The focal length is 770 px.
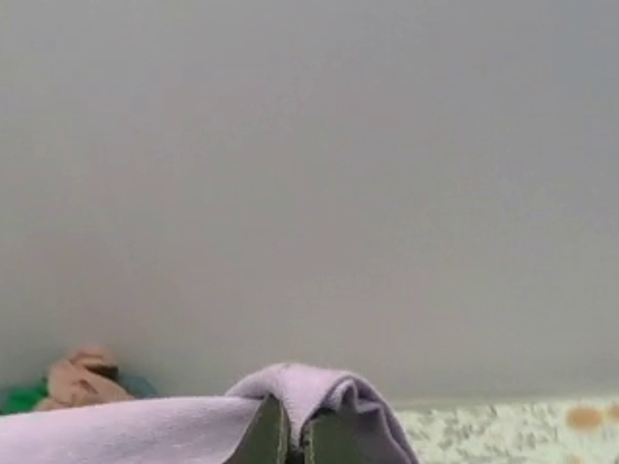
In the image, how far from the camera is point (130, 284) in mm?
972

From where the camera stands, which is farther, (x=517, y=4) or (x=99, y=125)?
(x=99, y=125)

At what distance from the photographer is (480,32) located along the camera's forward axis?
708mm

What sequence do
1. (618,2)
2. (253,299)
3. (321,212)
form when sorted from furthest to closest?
(253,299)
(321,212)
(618,2)

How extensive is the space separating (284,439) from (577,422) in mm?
807

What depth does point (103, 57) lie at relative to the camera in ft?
2.661

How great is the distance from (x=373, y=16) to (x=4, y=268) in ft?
1.960

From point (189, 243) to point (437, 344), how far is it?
0.321 metres

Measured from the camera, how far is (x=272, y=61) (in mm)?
769

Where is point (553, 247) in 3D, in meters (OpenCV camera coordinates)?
(0.258, 0.017, 0.807)

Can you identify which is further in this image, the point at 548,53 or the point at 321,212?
the point at 321,212

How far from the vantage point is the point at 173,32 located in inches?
30.65

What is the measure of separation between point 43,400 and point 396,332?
493 millimetres

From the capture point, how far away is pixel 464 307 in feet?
2.861

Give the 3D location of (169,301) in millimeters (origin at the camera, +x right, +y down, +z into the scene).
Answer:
(-179, 91, 973)

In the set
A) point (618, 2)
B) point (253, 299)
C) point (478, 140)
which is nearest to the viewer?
point (618, 2)

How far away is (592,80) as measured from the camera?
2.324 ft

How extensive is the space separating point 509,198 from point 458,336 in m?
0.192

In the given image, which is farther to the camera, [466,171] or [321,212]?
[321,212]

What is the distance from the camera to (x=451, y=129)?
763 mm

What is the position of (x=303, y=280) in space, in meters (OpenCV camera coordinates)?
(-0.007, 0.059, 0.904)

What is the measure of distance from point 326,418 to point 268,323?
835 millimetres

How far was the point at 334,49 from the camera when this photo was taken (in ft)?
2.452
